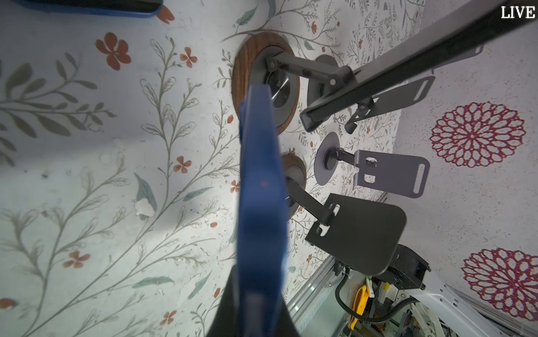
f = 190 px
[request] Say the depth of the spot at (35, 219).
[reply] 4.1 inches
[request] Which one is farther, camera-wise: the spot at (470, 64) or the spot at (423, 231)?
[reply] the spot at (423, 231)
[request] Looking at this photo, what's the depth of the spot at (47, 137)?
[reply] 4.0 inches
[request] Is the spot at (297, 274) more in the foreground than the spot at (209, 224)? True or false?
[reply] false
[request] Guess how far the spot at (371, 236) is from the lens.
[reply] 7.0 inches
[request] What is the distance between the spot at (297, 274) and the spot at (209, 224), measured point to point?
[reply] 9.6 inches
